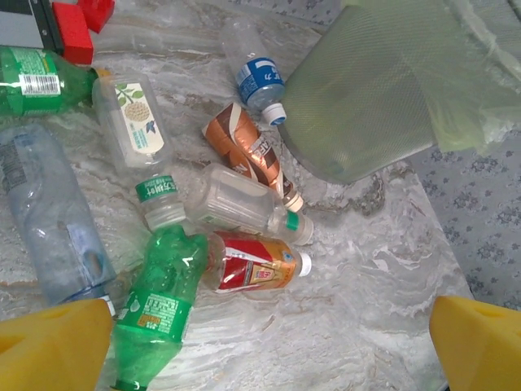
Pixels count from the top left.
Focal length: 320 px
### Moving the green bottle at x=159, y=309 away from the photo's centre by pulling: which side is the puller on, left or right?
left

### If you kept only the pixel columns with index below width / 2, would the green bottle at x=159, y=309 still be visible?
yes

